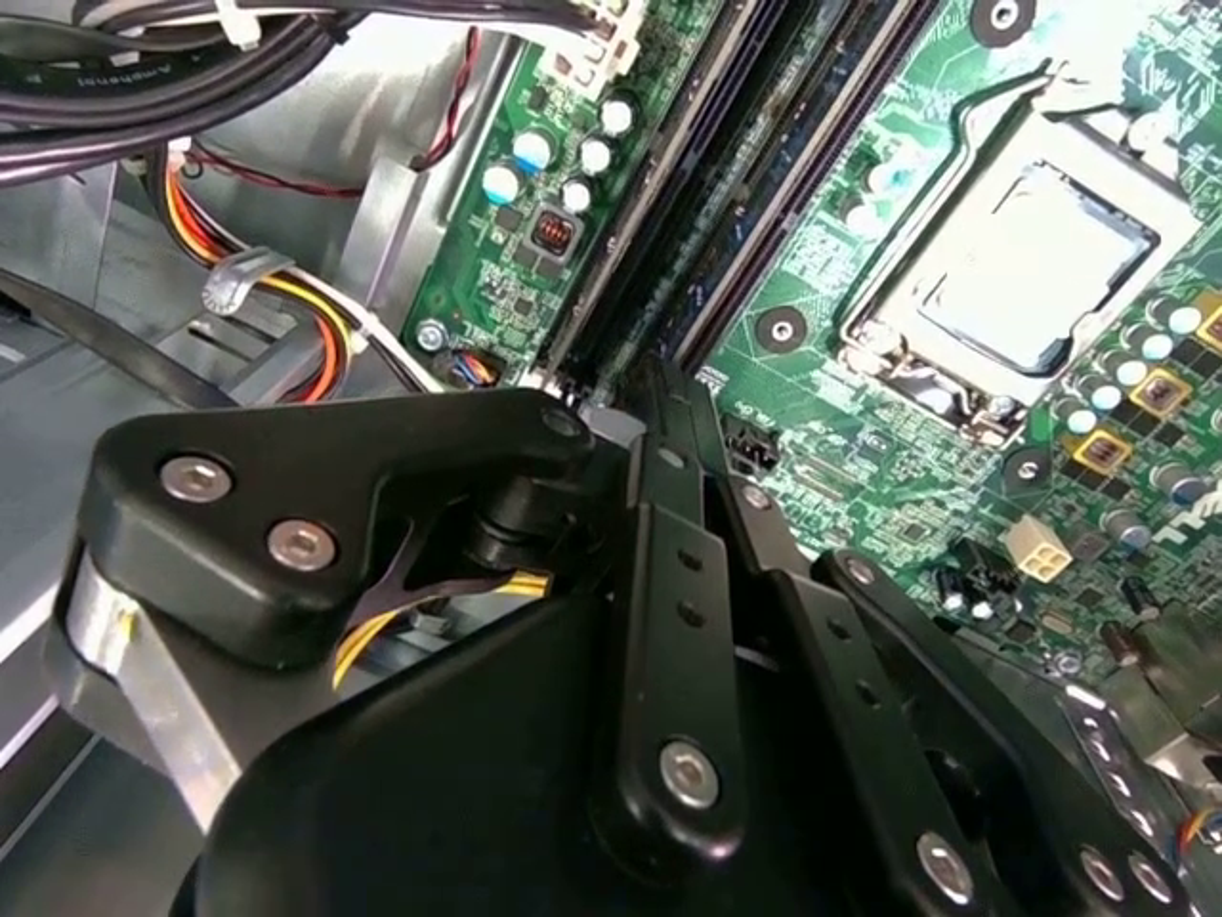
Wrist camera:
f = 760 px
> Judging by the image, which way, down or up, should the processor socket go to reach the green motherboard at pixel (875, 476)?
down
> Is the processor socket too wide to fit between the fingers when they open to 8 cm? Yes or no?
no
